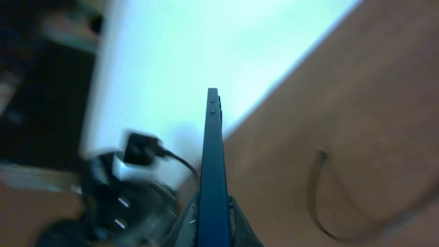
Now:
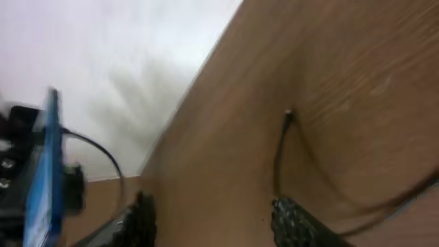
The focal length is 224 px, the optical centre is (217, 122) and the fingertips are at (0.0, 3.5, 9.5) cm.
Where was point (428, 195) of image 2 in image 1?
[434, 205]
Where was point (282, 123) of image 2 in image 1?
[317, 158]
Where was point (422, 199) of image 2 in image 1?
[429, 208]
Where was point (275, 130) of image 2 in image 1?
[310, 163]
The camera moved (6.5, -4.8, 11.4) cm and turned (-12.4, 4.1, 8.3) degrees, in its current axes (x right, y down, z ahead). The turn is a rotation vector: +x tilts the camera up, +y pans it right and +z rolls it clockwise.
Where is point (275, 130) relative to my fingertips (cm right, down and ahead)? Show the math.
Match in image 1: (310, 163)
Lens distortion: small
With the camera's turn undone = (310, 163) rotated by (12.4, -4.1, -8.3) degrees = (292, 102)
Shift in y = 102 - 130 = -28 px
Pixels from centre = 102 - 122 = -20 px
Depth = (focal length * move down - pixels from centre * move ahead) / shift = (224 * (-4.8) - (-20) * 11.4) / (-28) = (-1075.2 - (-228)) / (-28) = -847.2 / (-28) = 30.3 cm
Right of the camera = (x - centre x) * depth / focal length = (275 - 217) * 30.3 / 224 = 7.8 cm
Down from the camera = (y - centre y) * depth / focal length = (130 - 122) * 30.3 / 224 = 1.1 cm
Offset = (right, down, depth) - fingertips = (7.8, 1.1, 30.3) - (0.0, 3.5, 9.5) = (7.8, -2.4, 20.8) cm
If I closed now, would that point be between the fingertips? no
